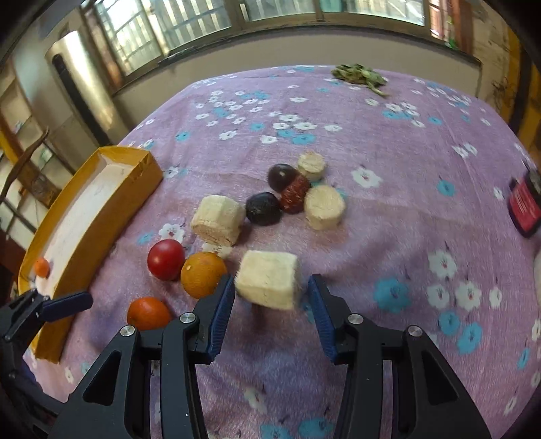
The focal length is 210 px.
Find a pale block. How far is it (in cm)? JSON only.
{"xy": [269, 283], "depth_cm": 10.3}
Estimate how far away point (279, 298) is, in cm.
10.1
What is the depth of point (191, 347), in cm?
6.5
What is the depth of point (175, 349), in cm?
5.8
